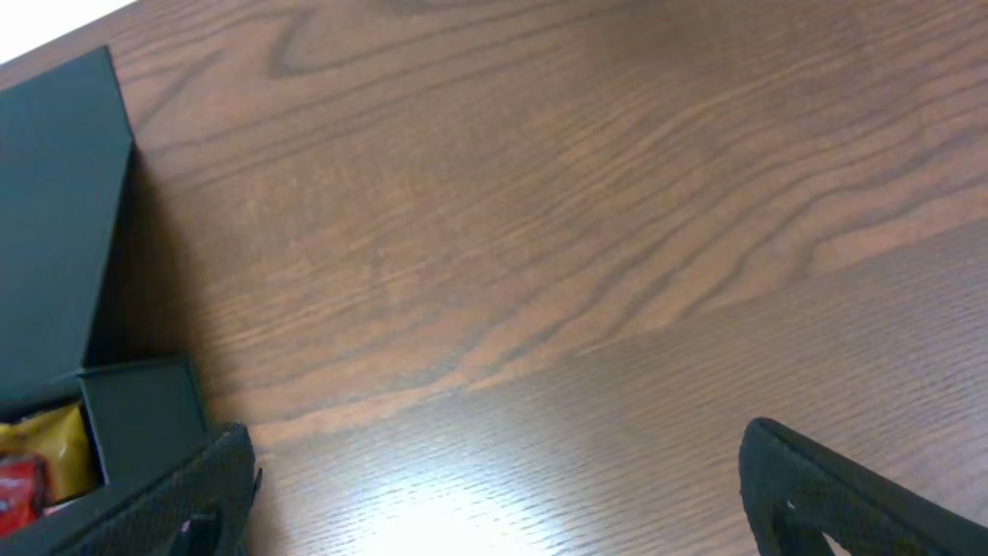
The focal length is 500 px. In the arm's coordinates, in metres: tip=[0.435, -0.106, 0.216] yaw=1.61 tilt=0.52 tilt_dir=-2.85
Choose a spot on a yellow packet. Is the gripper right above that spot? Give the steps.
Yellow packet: pixel (50, 437)
Spot straight below the gripper: (541, 357)
Offset right in the image ≈ -0.334 m
Offset up in the image ≈ -0.059 m
Image right, in the arm's axes = (cos(yaw), sin(yaw)) = (cos(1.61), sin(1.61)) = (-0.039, 0.999)
Image up, in the arm's axes = (-sin(yaw), cos(yaw)) = (-0.999, -0.039)
Move = offset right × image right + offset up × image up = -0.334 × (-0.039, 0.999) + (-0.059) × (-0.999, -0.039) = (0.072, -0.331) m
Goal = tip + move = (0.435, -0.106) + (0.072, -0.331) = (0.507, -0.437) m
Length of the move = √(0.072² + (-0.331)²) = 0.339 m
Lined up (within 0.02 m)? 0.339 ≥ 0.02, so no
